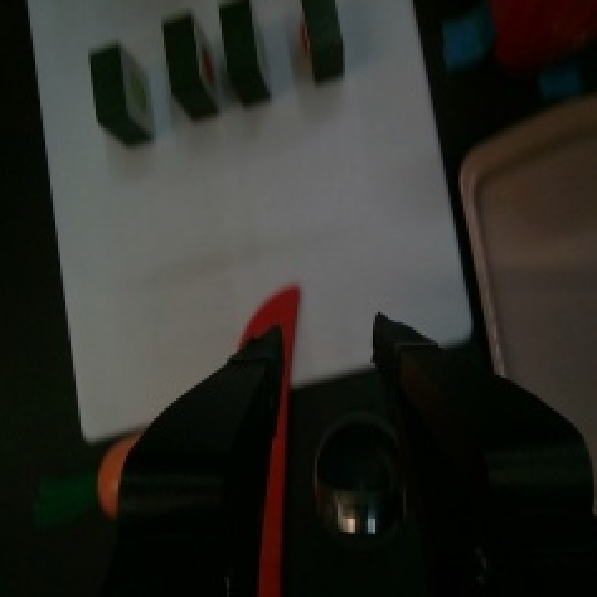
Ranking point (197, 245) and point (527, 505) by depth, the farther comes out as point (197, 245).
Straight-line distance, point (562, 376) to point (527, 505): twenty-one centimetres.
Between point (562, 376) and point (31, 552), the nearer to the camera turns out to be point (562, 376).
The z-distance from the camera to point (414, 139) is twenty-six centimetres.
